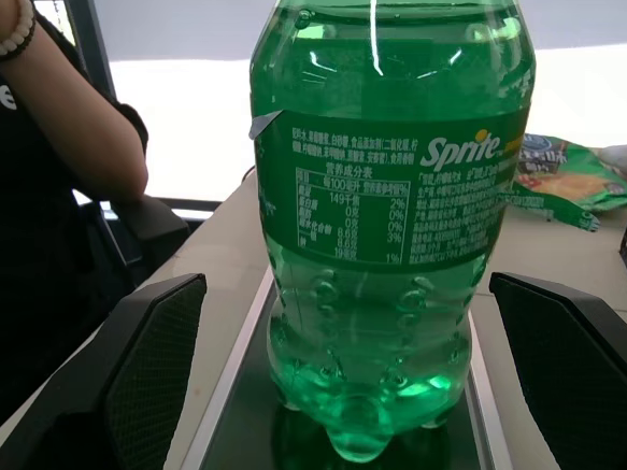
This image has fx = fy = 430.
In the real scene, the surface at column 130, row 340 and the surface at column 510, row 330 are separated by 3 inches, point to point.
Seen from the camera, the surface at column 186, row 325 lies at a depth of 3 inches.
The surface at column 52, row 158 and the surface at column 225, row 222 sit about 12 inches from each other.
